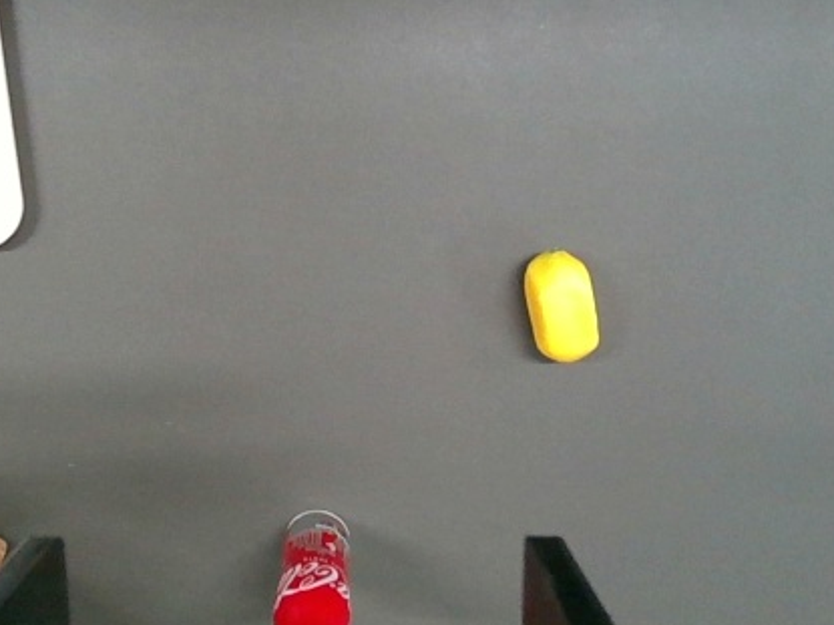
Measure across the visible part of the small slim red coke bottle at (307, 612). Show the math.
Actual span ≈ 4.9 cm
Edges: (274, 612), (348, 612)
Span in pixels = 348 - 274 = 74 px
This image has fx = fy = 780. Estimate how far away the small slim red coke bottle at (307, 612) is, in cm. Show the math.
Depth = focal length * actual span / span in pixels = 780 * 4.9 / 74 = 51.6 cm
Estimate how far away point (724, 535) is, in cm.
62.6
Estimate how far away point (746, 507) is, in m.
0.622
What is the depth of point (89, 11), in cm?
55.9
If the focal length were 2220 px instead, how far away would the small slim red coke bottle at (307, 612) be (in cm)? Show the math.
Depth = focal length * actual span / span in pixels = 2220 * 4.9 / 74 = 147.0 cm
